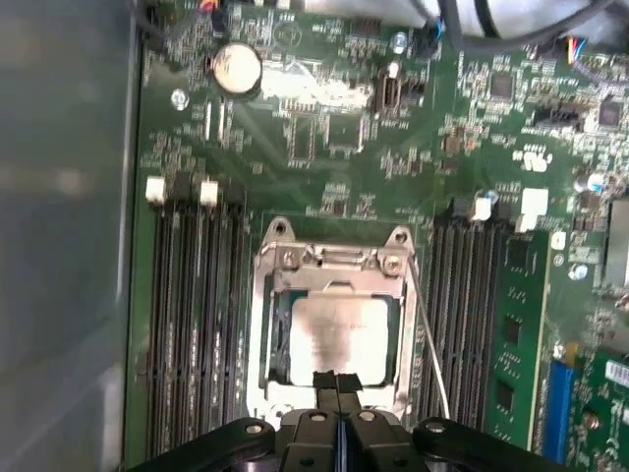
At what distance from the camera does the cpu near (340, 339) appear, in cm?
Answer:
around 17.4 cm
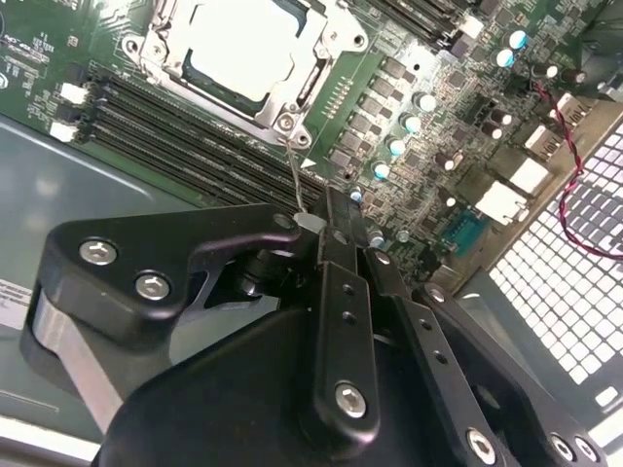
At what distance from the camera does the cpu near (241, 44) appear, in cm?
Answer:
around 18.1 cm
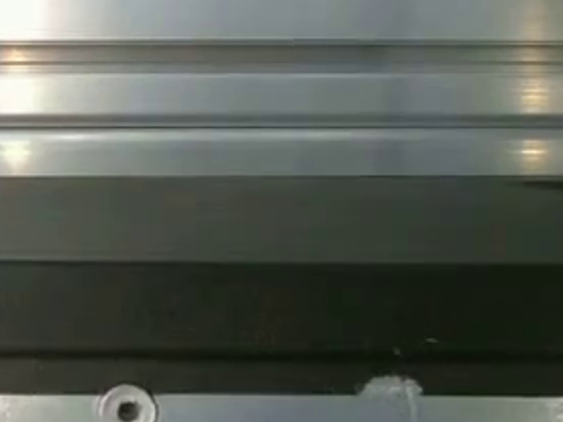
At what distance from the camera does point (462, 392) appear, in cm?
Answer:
around 7.3 cm
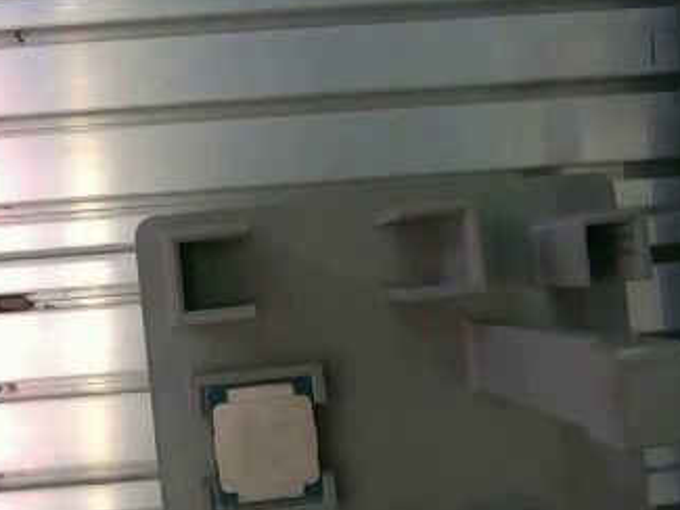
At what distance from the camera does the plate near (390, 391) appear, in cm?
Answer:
around 37.4 cm
